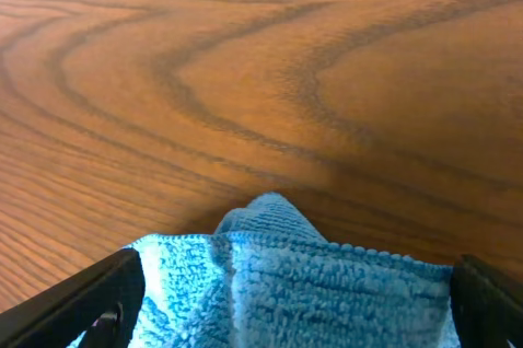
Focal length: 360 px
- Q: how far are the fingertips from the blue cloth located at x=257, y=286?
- I'd put it at 1.3 cm.
